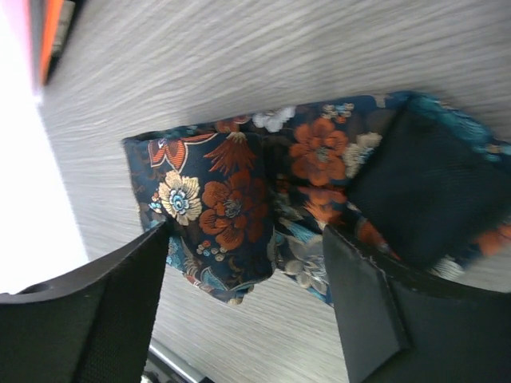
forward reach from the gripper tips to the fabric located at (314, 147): 0.8 inches.
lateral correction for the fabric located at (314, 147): Right.
